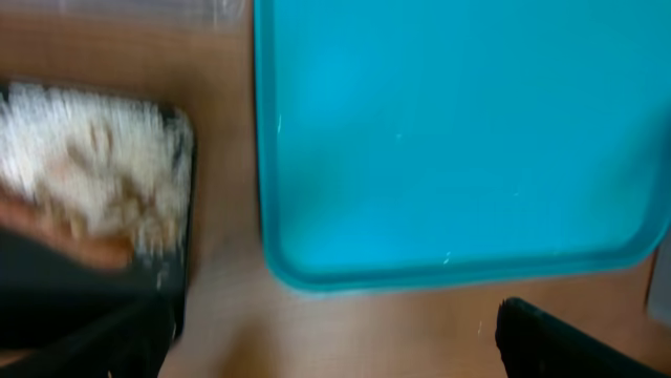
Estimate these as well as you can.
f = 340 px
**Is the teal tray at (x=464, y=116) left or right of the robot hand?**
I'm going with right.

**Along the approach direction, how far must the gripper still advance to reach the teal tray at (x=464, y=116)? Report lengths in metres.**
That'd be 0.222 metres.

